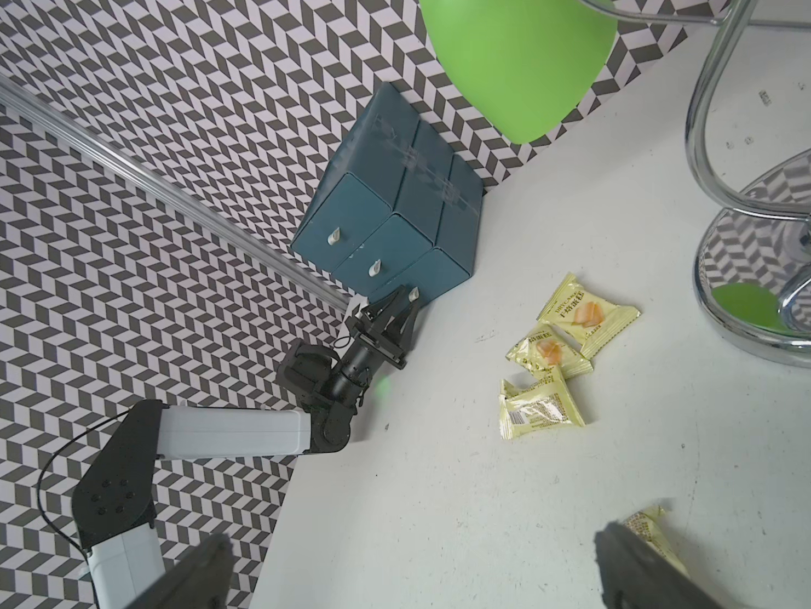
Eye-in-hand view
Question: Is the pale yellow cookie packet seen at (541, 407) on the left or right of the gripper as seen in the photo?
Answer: From what I can see, right.

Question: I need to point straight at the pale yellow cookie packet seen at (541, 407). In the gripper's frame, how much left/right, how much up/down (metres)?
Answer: You'd move 0.128 metres right and 0.110 metres down.

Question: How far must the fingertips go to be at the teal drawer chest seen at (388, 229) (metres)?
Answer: Roughly 0.441 metres.

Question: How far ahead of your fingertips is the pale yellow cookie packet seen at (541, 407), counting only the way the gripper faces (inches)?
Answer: Estimated 7.8 inches.

